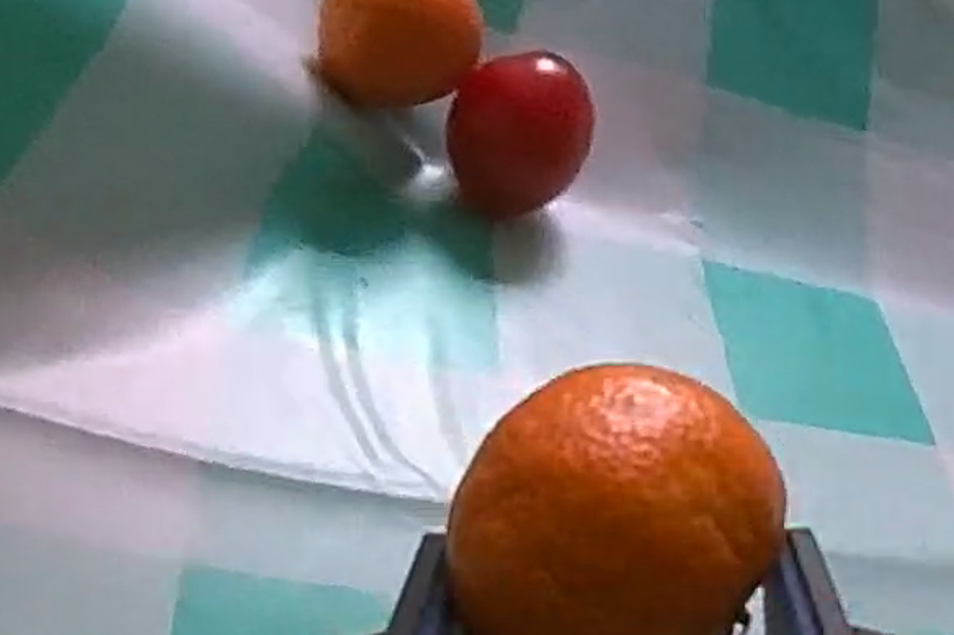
(1) Is the red fruit located at (518, 134) less than 0.02 m in width? Reply YES or NO.
Solution: NO
(2) To get the orange located at (616, 542) onto the red fruit located at (518, 134), is the required image direction down or up?
Solution: up
(3) camera-relative depth of the orange located at (616, 542) versus the red fruit located at (518, 134): closer or farther?
Solution: closer
